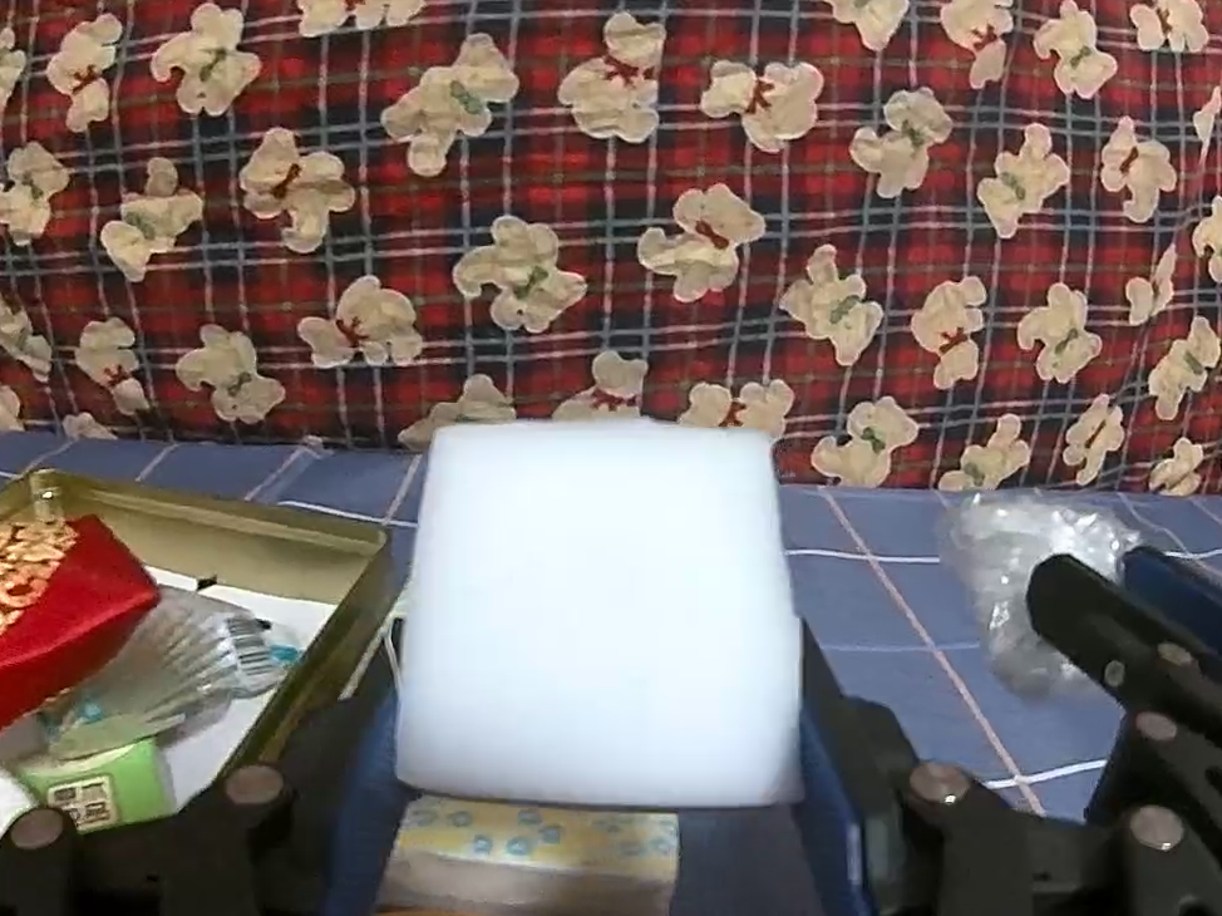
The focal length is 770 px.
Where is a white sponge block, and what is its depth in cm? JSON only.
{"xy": [601, 639], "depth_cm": 9.9}
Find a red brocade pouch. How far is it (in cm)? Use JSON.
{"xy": [29, 605], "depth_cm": 13.2}
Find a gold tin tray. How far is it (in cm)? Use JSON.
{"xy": [308, 555], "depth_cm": 29.3}
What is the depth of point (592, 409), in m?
0.489
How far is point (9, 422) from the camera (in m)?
0.484
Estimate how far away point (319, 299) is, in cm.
43.8
